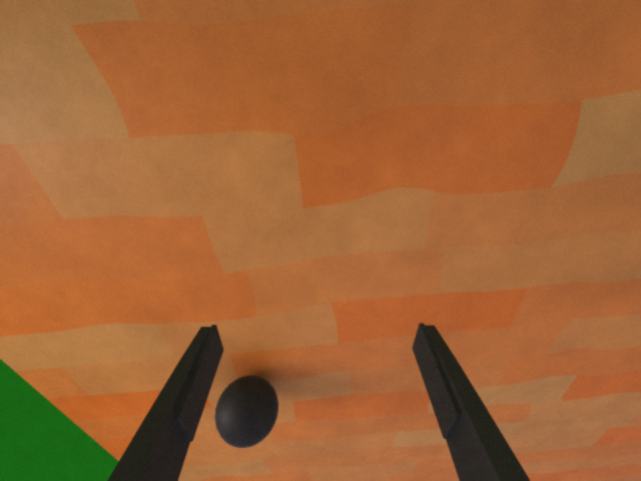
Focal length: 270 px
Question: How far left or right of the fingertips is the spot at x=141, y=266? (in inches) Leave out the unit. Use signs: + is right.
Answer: -5.0

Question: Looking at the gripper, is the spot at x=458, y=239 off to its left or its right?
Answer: right

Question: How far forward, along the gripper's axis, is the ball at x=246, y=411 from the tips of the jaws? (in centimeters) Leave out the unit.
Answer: 3.4

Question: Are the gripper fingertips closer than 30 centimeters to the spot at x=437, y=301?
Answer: Yes.

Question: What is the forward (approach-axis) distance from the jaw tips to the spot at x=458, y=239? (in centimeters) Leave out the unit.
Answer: 8.2

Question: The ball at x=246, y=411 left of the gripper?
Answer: Yes.

